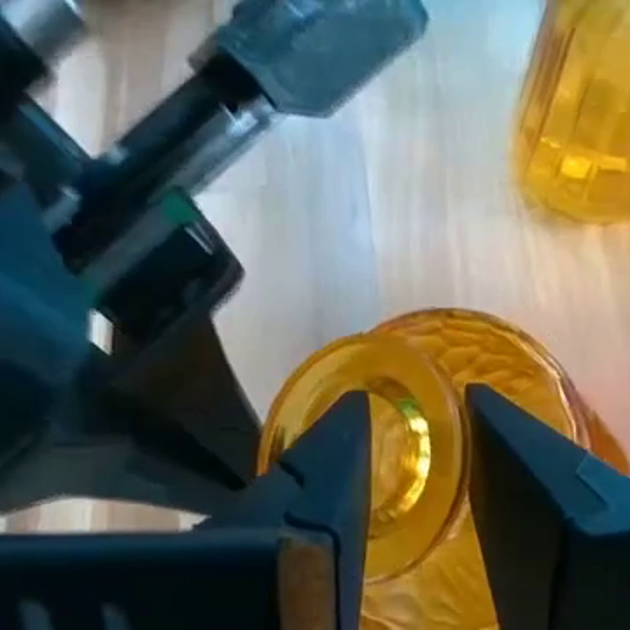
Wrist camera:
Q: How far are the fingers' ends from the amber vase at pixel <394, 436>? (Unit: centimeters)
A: 0.9 centimetres
